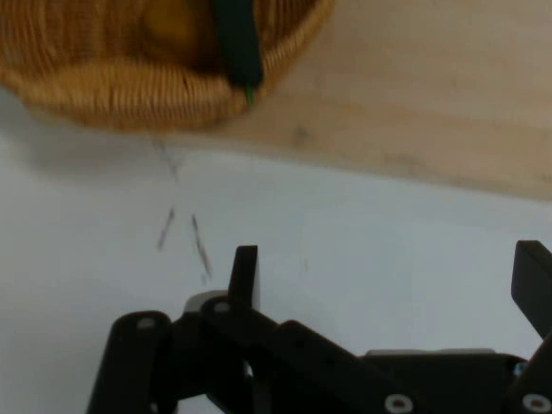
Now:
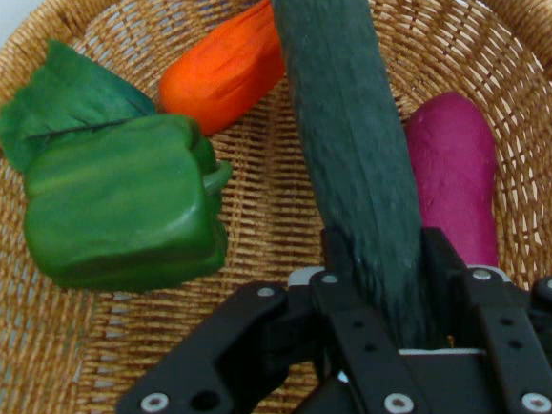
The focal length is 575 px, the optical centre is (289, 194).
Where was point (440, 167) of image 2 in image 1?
out of view
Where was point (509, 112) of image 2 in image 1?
out of view
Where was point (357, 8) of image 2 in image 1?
out of view
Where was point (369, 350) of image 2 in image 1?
on the gripper
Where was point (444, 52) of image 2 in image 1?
out of view
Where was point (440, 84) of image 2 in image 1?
out of view
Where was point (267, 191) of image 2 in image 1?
out of view
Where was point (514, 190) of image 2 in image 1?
out of view
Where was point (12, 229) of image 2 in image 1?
out of view
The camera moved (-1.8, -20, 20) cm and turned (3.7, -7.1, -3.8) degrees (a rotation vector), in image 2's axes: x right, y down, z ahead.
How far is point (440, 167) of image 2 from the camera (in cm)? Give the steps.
In image 1: out of view, so can't triangulate
Depth ≈ 25.0 cm
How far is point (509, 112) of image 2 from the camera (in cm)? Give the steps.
In image 1: out of view, so can't triangulate
Depth ≈ 27.8 cm
